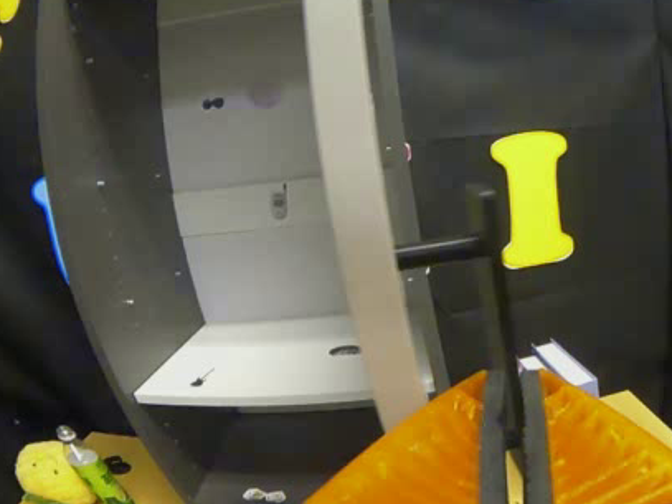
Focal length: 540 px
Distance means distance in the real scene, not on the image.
The Euclidean distance from the spot at pixel (205, 418) to the spot at pixel (296, 194) measures 413 mm.
Of the spot at pixel (456, 144) and the spot at pixel (205, 418), the one nearer the lens is the spot at pixel (205, 418).
The actual distance between the spot at pixel (395, 38) and the spot at pixel (151, 228) is close to 622 mm.
